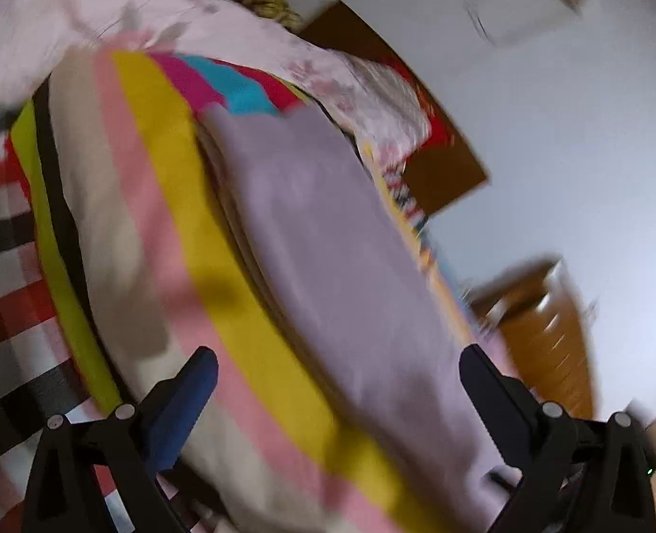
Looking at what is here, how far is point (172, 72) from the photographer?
7.63 inches

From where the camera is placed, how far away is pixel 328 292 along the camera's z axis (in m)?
0.182

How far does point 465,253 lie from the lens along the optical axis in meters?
1.609

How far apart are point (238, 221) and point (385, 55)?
167.8 cm

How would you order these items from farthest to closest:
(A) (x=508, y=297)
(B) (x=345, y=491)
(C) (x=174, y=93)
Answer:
(A) (x=508, y=297) > (C) (x=174, y=93) > (B) (x=345, y=491)

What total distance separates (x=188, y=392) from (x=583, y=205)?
6.398 feet

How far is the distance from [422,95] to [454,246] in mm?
879

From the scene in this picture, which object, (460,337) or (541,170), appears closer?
(460,337)

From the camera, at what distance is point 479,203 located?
1481mm

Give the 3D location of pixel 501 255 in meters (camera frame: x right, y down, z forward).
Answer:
(1.019, -0.067, 1.521)

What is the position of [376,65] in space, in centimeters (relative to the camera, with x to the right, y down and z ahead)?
(22.3, -96.8, 116.5)

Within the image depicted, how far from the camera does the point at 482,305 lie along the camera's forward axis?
5.153ft

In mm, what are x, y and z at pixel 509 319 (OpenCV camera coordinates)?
(1053, 306, 1461)

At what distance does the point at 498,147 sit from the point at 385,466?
1676 mm

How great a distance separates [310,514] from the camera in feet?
0.364

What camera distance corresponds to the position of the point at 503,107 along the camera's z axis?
1.241 m

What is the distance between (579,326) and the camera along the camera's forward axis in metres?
1.366

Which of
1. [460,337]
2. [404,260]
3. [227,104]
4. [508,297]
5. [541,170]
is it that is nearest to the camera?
[227,104]

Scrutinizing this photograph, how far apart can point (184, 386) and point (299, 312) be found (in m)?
0.090

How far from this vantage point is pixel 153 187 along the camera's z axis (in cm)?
14.3

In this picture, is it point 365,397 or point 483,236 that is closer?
point 365,397

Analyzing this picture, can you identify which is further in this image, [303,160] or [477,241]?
[477,241]

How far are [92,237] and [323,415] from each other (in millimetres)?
166
